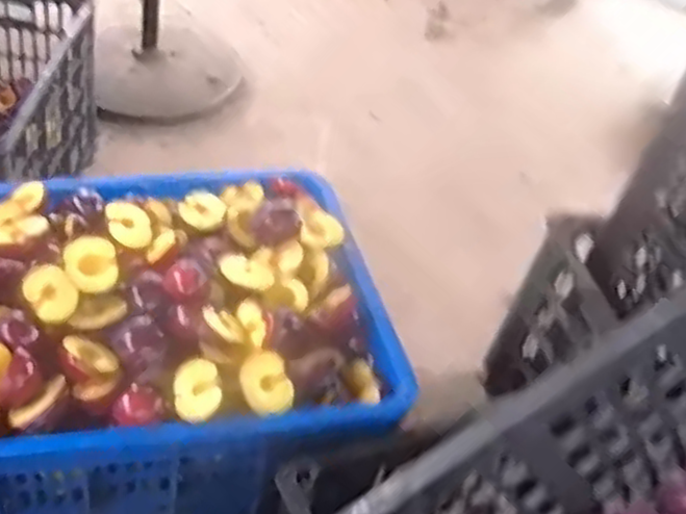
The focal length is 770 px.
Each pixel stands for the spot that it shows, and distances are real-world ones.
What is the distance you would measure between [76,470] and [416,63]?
1.46m

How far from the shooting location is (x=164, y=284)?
74.3 centimetres

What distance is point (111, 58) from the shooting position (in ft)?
5.04

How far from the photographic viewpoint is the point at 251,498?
0.77 meters

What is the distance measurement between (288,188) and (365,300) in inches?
7.34

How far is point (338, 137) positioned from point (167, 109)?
355 mm

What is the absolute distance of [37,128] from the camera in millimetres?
1100

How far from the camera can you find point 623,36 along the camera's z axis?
199.5 centimetres

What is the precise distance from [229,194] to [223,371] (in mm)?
267

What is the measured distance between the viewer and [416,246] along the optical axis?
134.4 cm

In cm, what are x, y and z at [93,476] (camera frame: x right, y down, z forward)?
(-22.9, 20.2, 68.0)

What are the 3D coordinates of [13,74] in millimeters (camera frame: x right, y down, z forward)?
(-614, -344, 1348)

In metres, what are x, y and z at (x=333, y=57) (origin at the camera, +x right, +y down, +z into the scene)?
(-0.032, -0.475, 1.869)

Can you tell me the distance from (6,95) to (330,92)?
0.71 metres

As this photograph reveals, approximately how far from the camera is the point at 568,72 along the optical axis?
1.90 metres

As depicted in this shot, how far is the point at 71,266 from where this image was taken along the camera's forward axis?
2.385ft

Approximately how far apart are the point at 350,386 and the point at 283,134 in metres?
0.87

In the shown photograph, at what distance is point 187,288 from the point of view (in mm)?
741
